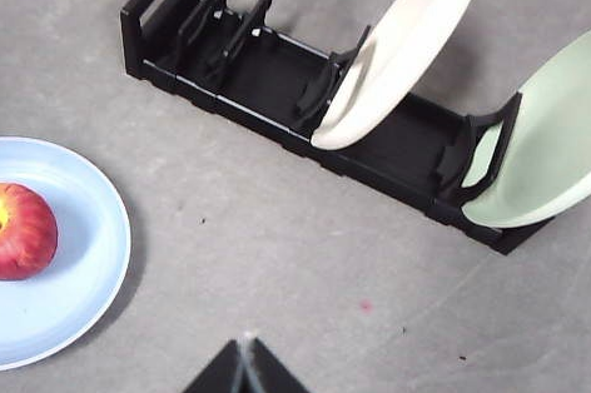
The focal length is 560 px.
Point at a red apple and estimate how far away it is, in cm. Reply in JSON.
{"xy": [6, 230], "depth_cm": 40.4}
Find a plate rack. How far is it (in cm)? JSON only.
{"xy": [262, 70], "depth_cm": 57.6}
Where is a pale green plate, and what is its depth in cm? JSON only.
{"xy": [576, 128], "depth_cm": 46.1}
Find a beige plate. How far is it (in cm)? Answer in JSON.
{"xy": [407, 39], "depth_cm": 37.2}
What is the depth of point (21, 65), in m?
0.55
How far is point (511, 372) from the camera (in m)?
0.48
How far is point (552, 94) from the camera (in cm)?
50.8
